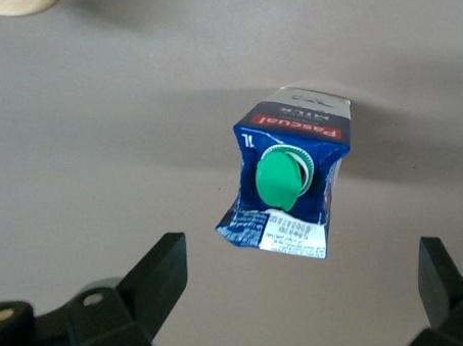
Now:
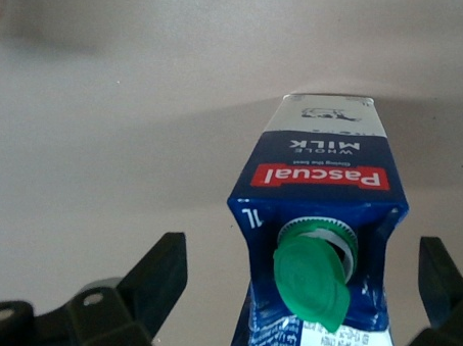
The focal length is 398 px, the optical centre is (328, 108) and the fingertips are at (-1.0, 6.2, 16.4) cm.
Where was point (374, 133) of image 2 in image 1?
[342, 115]
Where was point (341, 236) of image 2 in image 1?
[304, 159]
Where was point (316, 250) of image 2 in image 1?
[285, 161]
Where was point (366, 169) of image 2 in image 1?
[328, 128]
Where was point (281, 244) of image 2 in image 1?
[264, 159]
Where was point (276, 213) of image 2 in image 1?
[263, 140]
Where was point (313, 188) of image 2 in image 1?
[290, 129]
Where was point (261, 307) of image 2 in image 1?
[243, 198]
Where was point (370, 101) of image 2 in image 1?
[347, 102]
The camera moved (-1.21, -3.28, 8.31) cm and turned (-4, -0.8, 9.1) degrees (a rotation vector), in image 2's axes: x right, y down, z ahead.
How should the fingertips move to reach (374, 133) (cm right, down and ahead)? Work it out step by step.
Same point in image 1: (342, 115)
Lens distortion: small
Without the rotation = (342, 115) rotated by (4, 0.8, -9.1) degrees = (346, 85)
Parallax in y = 85 - 133 = -48 px
Pixels from centre = 85 - 108 = -23 px
Depth = (focal length × move down - pixels from centre × move ahead) / parallax = (398 × (-3.28) - (-23) × 8.31) / (-48) = (-1305.44 - (-191.13)) / (-48) = -1114.31 / (-48) = 23.2 cm
Right of the camera = (x - centre x) × depth / focal length = (374 - 328) × 23.2 / 398 = 2.7 cm
Down from the camera = (y - centre y) × depth / focal length = (133 - 108) × 23.2 / 398 = 1.5 cm
From the fingertips = (right, down, depth) - fingertips = (2.7, 1.5, 23.2) - (-1.0, 6.2, 16.4) = (3.7, -4.7, 6.8) cm
Between the fingers? no
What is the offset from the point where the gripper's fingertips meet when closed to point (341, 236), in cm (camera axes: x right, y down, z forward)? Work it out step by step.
Same point in image 1: (304, 159)
Lens distortion: small
Without the rotation = (304, 159) rotated by (4, 0.8, -9.1) degrees = (316, 134)
Parallax in y = 134 - 236 = -102 px
Pixels from centre = 134 - 108 = 26 px
Depth = (focal length × move down - pixels from centre × move ahead) / parallax = (398 × (-3.28) - 26 × 8.31) / (-102) = (-1305.44 - 216.06) / (-102) = -1521.5 / (-102) = 14.9 cm
Right of the camera = (x - centre x) × depth / focal length = (341 - 328) × 14.9 / 398 = 0.5 cm
Down from the camera = (y - centre y) × depth / focal length = (236 - 108) × 14.9 / 398 = 4.8 cm
From the fingertips = (right, down, depth) - fingertips = (0.5, 4.8, 14.9) - (-1.0, 6.2, 16.4) = (1.5, -1.4, -1.5) cm
Between the fingers? maybe
